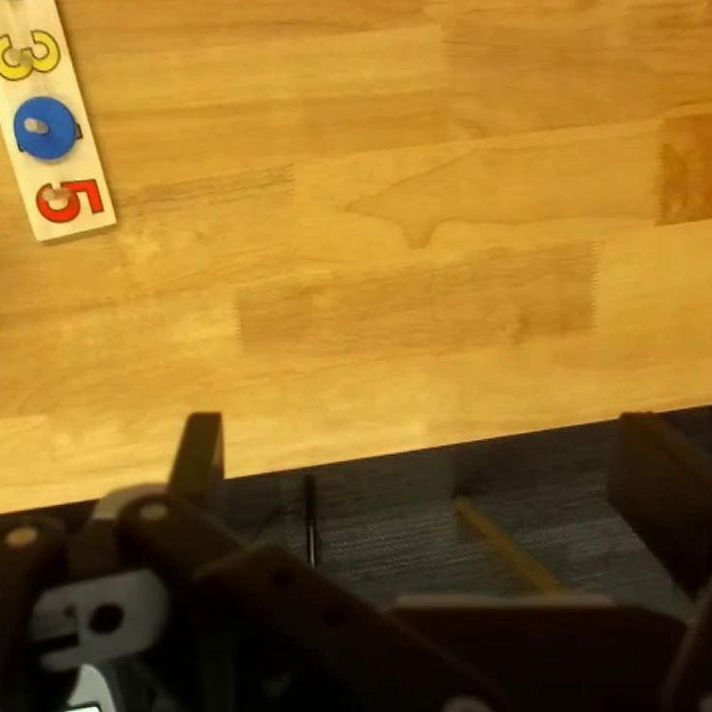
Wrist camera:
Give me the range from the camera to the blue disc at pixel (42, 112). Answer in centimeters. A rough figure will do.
About 46 centimeters.
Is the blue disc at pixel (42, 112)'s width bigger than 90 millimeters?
No.
